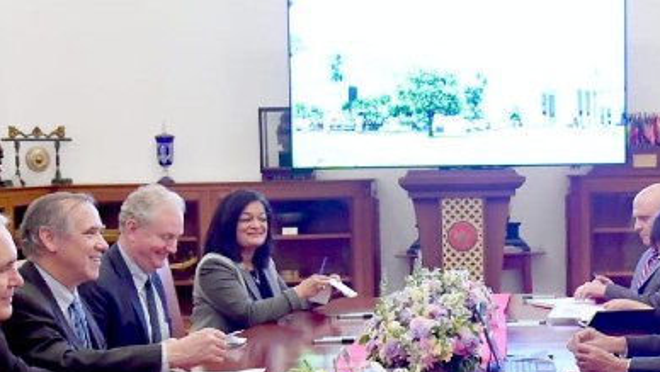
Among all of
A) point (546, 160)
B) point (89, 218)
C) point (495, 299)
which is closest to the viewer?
point (89, 218)

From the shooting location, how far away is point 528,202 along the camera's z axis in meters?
9.13

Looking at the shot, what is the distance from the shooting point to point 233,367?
4136 millimetres

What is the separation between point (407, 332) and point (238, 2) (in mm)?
5660

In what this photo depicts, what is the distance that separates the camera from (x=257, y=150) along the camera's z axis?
358 inches

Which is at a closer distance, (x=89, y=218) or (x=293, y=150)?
(x=89, y=218)

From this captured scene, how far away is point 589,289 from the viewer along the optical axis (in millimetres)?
5918

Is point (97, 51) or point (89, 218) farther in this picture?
point (97, 51)

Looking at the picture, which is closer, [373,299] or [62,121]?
[373,299]

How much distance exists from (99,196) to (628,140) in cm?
328

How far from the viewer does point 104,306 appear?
15.1ft

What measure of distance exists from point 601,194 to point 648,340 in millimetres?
4259

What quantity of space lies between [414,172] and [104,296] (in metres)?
3.94

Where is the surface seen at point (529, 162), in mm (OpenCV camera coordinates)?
(1212, -145, 8466)

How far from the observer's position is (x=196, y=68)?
29.8 ft

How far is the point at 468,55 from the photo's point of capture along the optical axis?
27.8 feet

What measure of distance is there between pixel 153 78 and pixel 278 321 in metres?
4.01

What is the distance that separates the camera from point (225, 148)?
9.09 metres

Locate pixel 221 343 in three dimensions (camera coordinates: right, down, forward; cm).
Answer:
(-31, 46, 405)

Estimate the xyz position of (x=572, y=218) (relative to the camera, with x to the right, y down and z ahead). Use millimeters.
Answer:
(1500, 199, 8609)

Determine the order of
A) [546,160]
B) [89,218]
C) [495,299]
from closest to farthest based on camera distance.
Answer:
[89,218] → [495,299] → [546,160]

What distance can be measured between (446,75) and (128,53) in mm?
2077

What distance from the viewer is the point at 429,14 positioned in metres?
8.51
